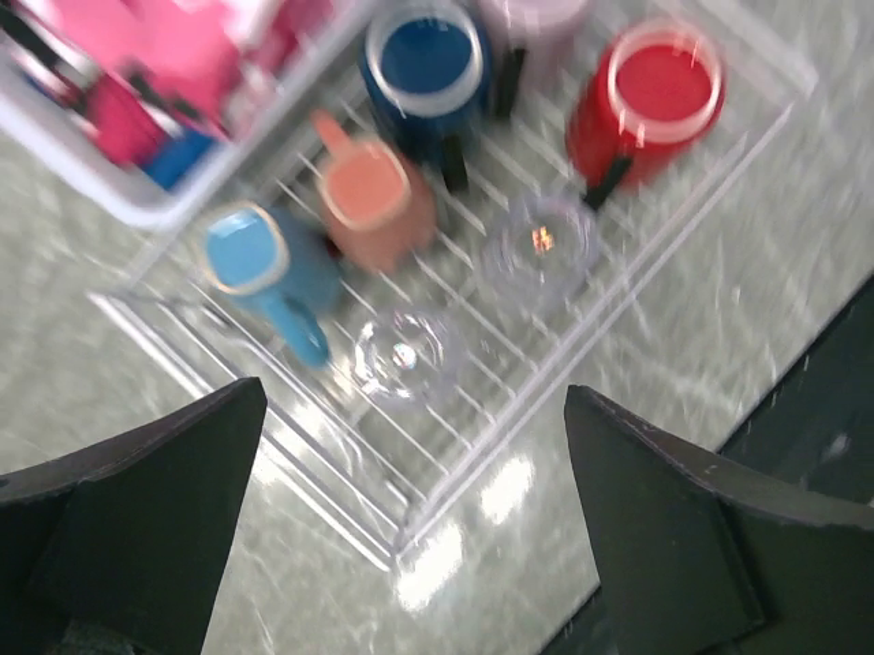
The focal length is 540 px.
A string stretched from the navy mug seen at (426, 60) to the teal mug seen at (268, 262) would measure 16.2 cm.
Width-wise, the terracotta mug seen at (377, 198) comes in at 6.0 cm.
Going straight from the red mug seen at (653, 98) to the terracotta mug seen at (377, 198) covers 18.3 cm.
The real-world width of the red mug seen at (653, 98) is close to 8.0 cm.
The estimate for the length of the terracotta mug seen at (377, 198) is 10.6 cm.
